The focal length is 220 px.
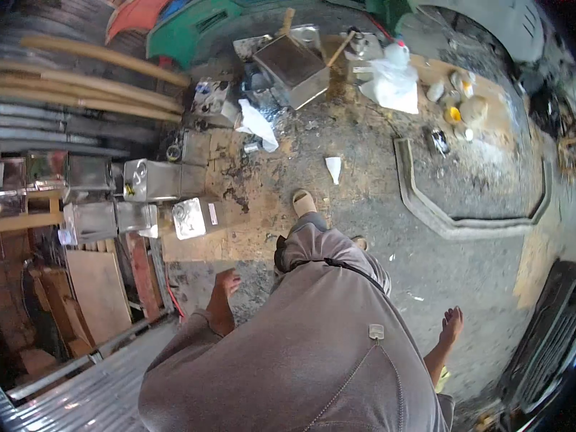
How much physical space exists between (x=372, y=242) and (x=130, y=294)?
77.94 inches

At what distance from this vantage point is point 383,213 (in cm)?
132.7

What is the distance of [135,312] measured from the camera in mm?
1385

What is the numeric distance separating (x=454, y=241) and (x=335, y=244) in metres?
1.195

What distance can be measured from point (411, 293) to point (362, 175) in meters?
0.884

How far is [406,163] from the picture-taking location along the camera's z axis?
3.986 ft

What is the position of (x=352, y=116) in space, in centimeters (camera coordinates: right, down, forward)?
(42.5, -63.8, 129.0)

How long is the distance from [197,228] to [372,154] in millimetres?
1181

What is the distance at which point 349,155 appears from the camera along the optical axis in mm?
1321

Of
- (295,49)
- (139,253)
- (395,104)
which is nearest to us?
(295,49)

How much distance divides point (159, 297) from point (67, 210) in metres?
1.114

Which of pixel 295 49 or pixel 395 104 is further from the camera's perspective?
pixel 395 104

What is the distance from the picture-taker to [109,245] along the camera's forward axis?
1.309m

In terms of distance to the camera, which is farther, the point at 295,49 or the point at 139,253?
the point at 139,253

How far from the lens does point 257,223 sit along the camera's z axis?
149.8 cm

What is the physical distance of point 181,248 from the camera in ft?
5.304

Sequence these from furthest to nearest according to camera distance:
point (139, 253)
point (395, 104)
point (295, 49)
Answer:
point (139, 253) > point (395, 104) > point (295, 49)

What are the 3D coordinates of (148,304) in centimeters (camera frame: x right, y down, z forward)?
(-110.9, 72.2, 142.1)

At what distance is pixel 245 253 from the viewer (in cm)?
154.9

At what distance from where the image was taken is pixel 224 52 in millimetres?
1373

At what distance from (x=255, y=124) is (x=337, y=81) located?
24.96 inches

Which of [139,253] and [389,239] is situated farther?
[139,253]

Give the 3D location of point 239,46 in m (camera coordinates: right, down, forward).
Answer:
(-0.245, -0.940, 0.936)
